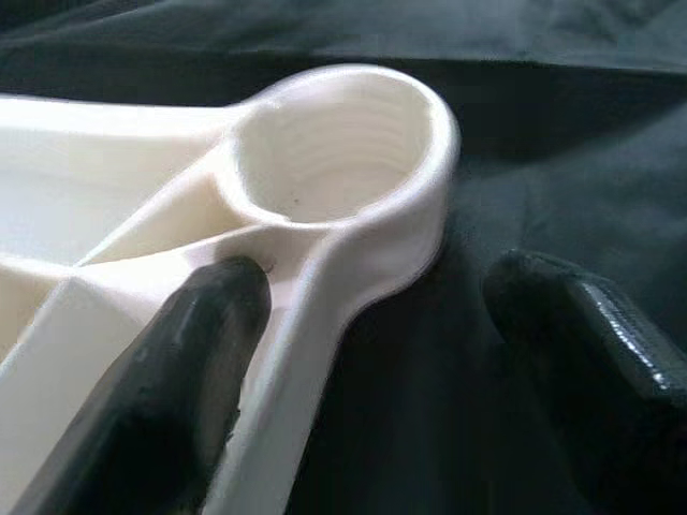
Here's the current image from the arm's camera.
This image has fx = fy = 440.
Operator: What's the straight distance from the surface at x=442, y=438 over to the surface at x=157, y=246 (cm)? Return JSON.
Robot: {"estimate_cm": 8.4}
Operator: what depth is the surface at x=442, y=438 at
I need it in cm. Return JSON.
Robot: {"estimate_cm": 9.5}
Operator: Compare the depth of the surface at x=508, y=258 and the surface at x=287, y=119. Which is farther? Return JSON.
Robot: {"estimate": "surface at x=287, y=119"}
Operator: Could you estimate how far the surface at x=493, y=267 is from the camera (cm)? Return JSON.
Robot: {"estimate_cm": 9.4}
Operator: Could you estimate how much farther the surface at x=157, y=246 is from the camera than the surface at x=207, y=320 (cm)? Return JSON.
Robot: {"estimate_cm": 4.3}
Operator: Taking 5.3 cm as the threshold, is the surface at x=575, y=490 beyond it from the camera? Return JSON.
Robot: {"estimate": true}
